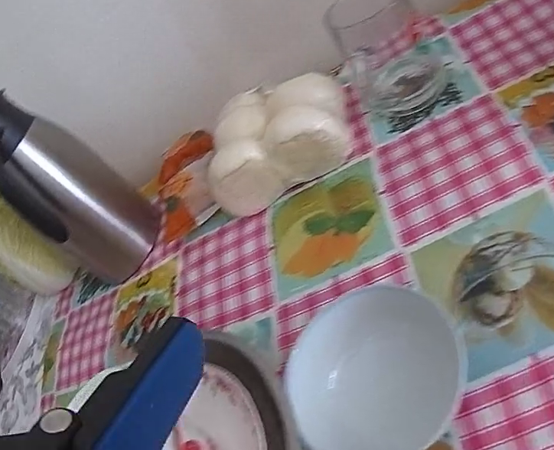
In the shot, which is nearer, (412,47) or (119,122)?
(412,47)

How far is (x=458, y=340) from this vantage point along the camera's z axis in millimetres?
241

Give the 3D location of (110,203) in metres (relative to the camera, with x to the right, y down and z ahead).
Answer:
(-0.208, -0.022, 0.559)

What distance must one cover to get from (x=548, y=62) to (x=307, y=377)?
13.86 inches

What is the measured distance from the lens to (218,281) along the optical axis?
1.555 ft

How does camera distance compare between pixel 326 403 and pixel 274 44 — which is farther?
pixel 274 44

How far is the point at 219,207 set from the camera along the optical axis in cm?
51.9

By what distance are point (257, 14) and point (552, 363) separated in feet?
1.679

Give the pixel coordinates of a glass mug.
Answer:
[386,57]

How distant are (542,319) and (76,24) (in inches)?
24.51

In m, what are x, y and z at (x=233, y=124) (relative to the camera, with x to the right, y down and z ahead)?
(-0.047, -0.103, 0.483)

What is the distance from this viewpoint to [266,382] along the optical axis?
30.1cm

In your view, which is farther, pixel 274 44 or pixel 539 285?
pixel 274 44

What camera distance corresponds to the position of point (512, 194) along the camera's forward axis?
1.061 feet

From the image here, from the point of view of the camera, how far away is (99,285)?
0.633 metres

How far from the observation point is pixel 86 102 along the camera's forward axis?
25.11 inches

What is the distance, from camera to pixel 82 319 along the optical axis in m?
0.614

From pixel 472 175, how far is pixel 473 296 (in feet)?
0.346
